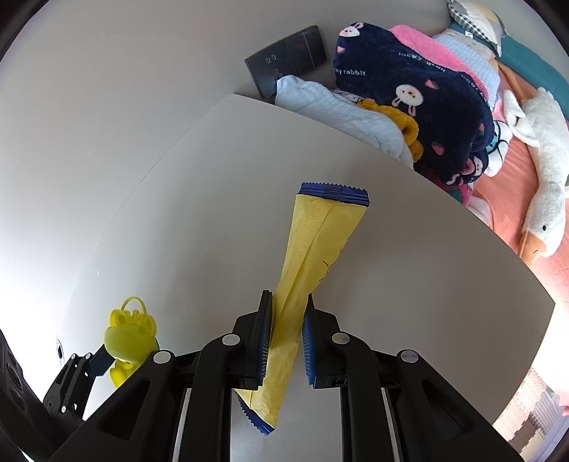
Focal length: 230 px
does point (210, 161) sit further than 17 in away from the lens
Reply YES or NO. NO.
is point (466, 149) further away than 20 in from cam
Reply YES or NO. NO.
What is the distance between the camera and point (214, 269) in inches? From the lens, point (214, 269) is about 7.4 in away.
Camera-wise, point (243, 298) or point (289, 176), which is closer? Weighing point (243, 298) against point (289, 176) for camera distance, the nearer is point (243, 298).
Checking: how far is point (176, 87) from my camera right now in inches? From where the picture was taken, point (176, 87) is about 9.0 in away.
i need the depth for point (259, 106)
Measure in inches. The z-distance from the camera to point (259, 106) is 10.2 in.
